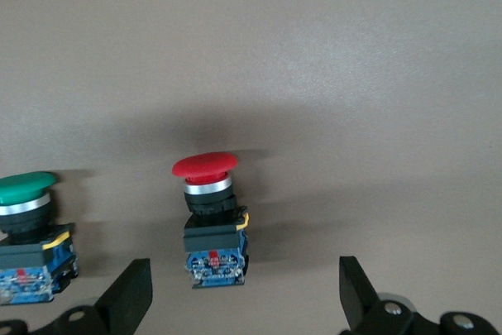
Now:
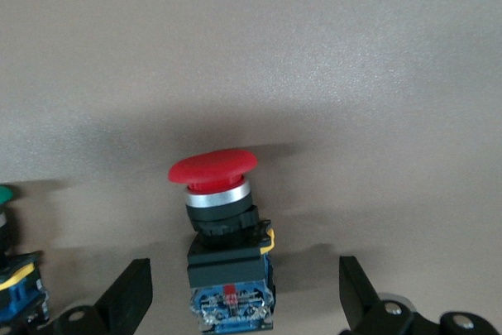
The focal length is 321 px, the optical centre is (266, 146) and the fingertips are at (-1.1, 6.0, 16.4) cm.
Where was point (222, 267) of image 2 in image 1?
[209, 238]
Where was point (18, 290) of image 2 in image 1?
[58, 250]
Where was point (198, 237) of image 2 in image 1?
[192, 216]
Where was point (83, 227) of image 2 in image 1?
[106, 206]
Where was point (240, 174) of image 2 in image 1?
[224, 172]
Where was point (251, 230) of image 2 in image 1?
[230, 212]
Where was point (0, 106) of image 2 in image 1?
[44, 111]
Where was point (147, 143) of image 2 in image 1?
[156, 143]
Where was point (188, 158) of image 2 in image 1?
[187, 158]
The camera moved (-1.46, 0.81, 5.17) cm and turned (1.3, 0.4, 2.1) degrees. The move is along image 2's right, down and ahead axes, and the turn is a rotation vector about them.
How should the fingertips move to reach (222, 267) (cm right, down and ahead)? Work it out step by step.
Match in image 1: (209, 238)
Lens distortion: small
Corrected for the turn = (209, 238) rotated by (-1.3, -0.4, -2.1) degrees = (210, 248)
Parallax in y = 248 − 267 = -19 px
Pixels from centre = 248 − 146 = 102 px
Depth = (focal length × move down − pixels from centre × move ahead) / parallax = (321 × 0.81 − 102 × 5.17) / (-19) = (260.01 − 527.34) / (-19) = -267.33 / (-19) = 14.1 cm
Right of the camera = (x − centre x) × depth / focal length = (222 − 266) × 14.1 / 321 = -1.9 cm
Down from the camera = (y − centre y) × depth / focal length = (267 − 146) × 14.1 / 321 = 5.3 cm
From the fingertips = (right, down, depth) − fingertips = (-1.9, 5.3, 14.1) − (-1.1, 6.0, 16.4) = (-0.8, -0.7, -2.3) cm
Between the fingers? yes
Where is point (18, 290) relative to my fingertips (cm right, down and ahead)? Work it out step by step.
Match in image 1: (58, 250)
Lens distortion: small
Corrected for the turn = (58, 250) rotated by (-1.3, -0.4, -2.1) degrees = (57, 266)
Parallax in x = 57 − 18 = 39 px
Pixels from centre = 57 − 266 = -209 px
Depth = (focal length × move right − pixels from centre × move ahead) / parallax = (321 × (-1.46) − (-209) × 5.17) / 39 = (-468.66 − (-1080.53)) / 39 = 611.87 / 39 = 15.7 cm
Right of the camera ≈ -12.3 cm
Down from the camera ≈ 7.1 cm
From the fingertips = (right, down, depth) − fingertips = (-12.3, 7.1, 15.7) − (-1.1, 6.0, 16.4) = (-11.2, 1.1, -0.7) cm
Between the fingers? no
